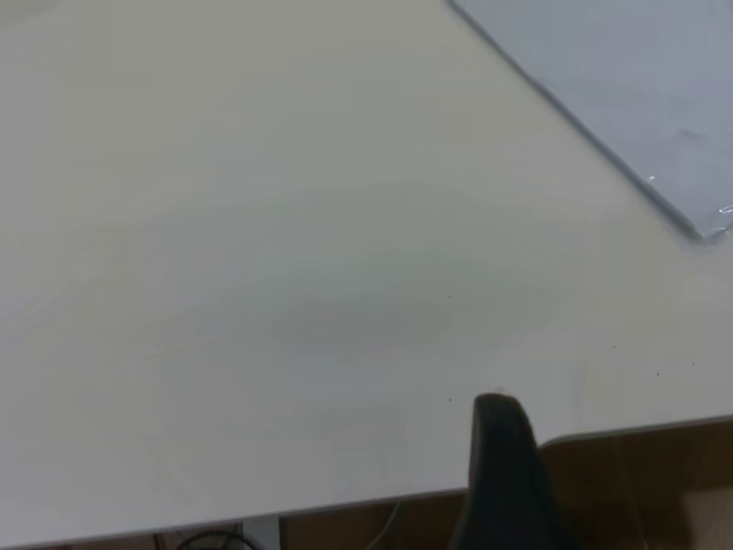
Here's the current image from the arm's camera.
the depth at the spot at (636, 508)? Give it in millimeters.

The spot at (636, 508) sits about 1175 mm away.

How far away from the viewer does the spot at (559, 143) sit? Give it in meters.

The camera is 0.563 m from the spot at (559, 143).

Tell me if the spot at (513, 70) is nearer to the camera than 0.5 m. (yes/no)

no

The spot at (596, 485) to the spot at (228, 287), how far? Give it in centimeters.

The distance is about 89.3 cm.

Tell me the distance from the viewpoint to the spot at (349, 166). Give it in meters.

0.560 m from the camera.

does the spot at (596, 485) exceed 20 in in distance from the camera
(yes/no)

yes

